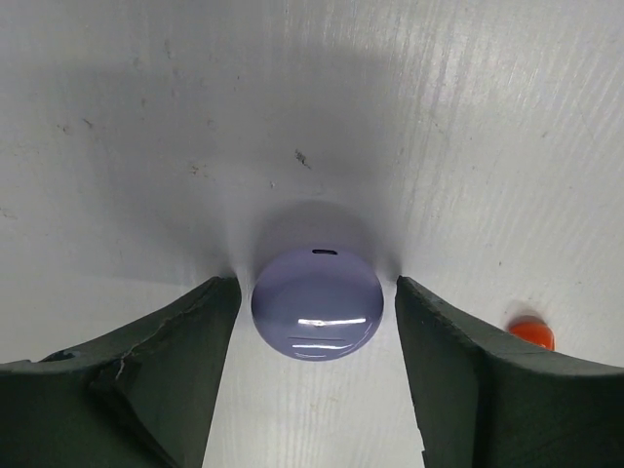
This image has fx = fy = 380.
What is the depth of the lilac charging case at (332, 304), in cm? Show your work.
True size ~ 4.6 cm
Opposite edges: (252, 304), (382, 304)
Size in the image = 382 - 252 = 130 px
Distance from the camera = focal length * true size / size in the image = 380 * 4.6 / 130 = 13.4 cm
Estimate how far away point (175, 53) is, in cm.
10.4
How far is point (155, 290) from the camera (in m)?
0.149
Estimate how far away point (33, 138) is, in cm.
11.5
